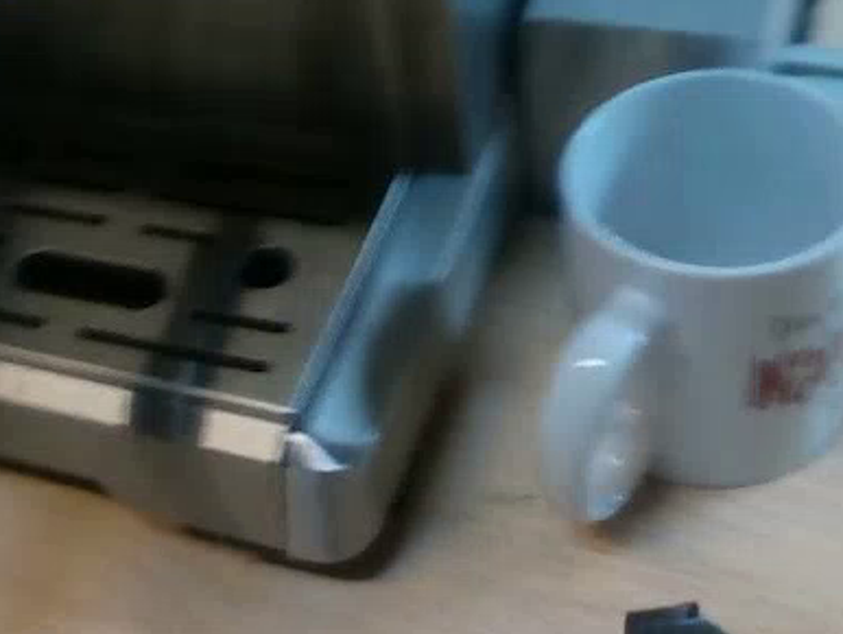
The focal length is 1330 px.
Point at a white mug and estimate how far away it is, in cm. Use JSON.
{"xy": [726, 274], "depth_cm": 33.9}
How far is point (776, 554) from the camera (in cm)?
39.4
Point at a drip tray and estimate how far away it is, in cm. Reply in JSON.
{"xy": [114, 296], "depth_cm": 43.6}
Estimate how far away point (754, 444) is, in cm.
39.3
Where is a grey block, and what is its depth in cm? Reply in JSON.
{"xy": [671, 1], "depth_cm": 42.8}
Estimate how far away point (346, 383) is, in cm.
39.1
